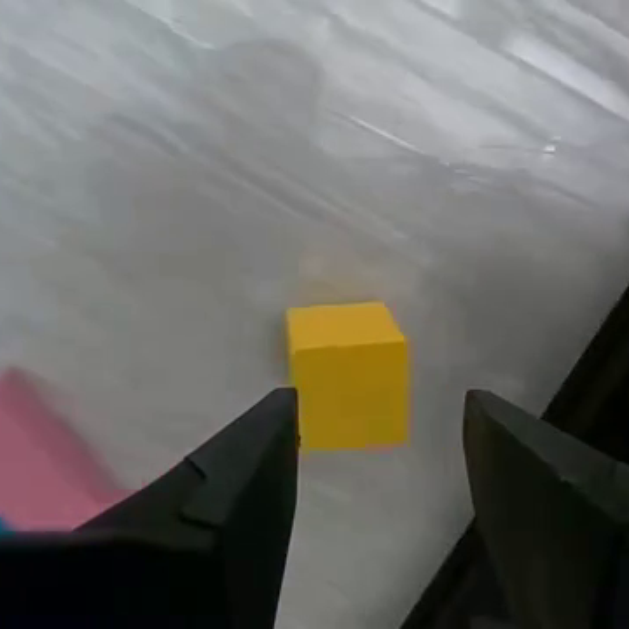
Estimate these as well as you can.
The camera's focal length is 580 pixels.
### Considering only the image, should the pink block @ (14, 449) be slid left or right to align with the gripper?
Right

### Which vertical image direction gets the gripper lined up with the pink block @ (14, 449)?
Down

